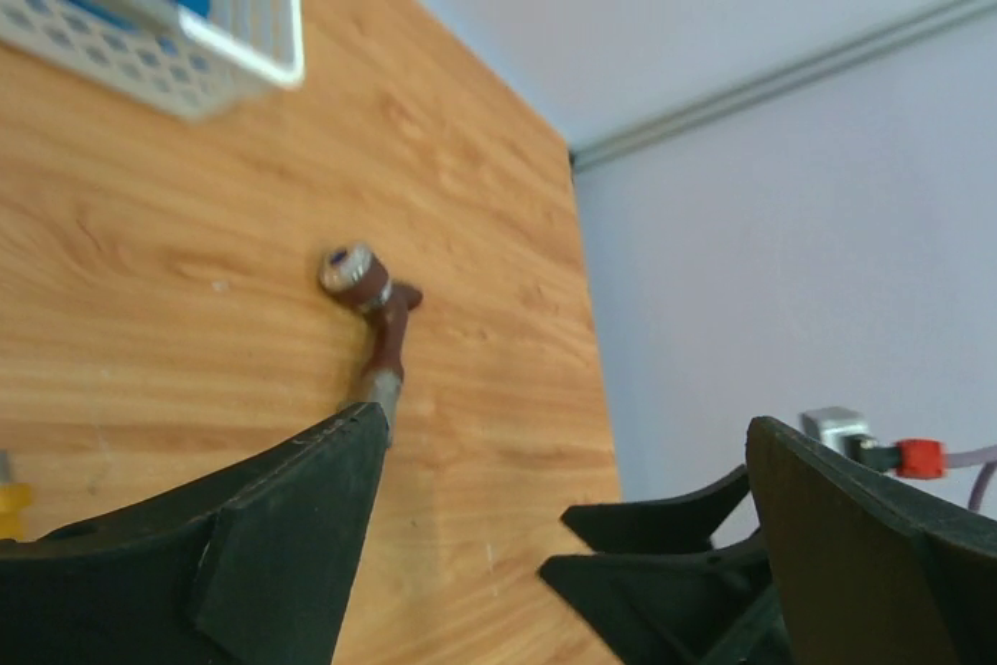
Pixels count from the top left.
Q1. How much farther forward along the gripper's axis is the white basket located at (178, 58) than the fingertips?
A1. Around 21.2 cm

Q2. The white basket located at (178, 58), left of the hand or right of it?
A2. Left

